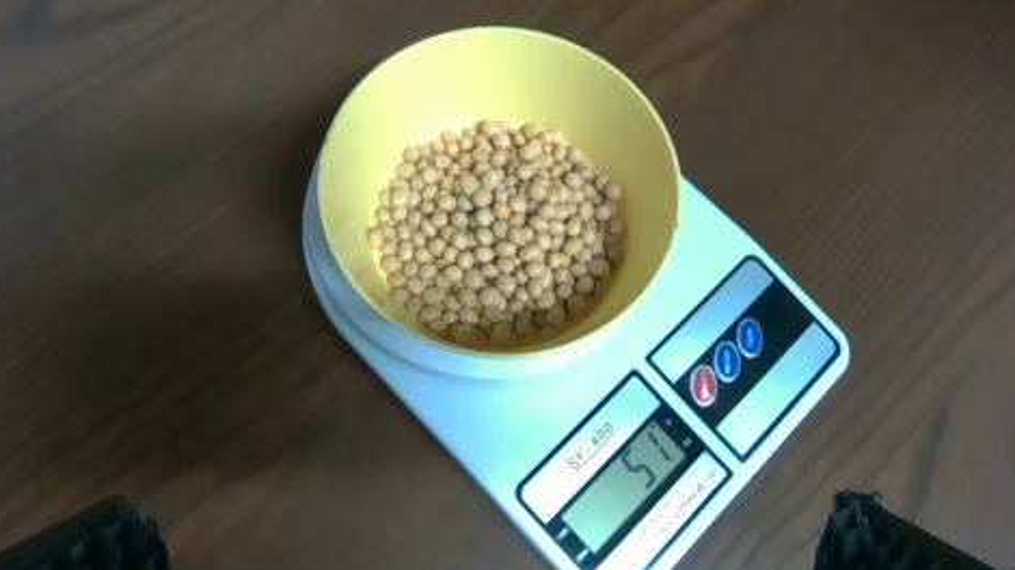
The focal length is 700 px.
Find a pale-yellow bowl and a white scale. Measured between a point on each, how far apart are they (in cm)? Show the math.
Pale-yellow bowl: pixel (512, 76), depth: about 26.9 cm
White scale: pixel (612, 445), depth: about 27.0 cm
Offset in the image plane: about 14.7 cm
Depth offset = 27.0 - 26.9 = 0.1 cm
Distance = sqrt(offset in the image plane^2 + depth offset^2) = sqrt(14.7^2 + 0.1^2) = 14.7 cm
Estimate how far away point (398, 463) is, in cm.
28.2
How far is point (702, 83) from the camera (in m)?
0.351
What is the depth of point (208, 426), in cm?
28.3
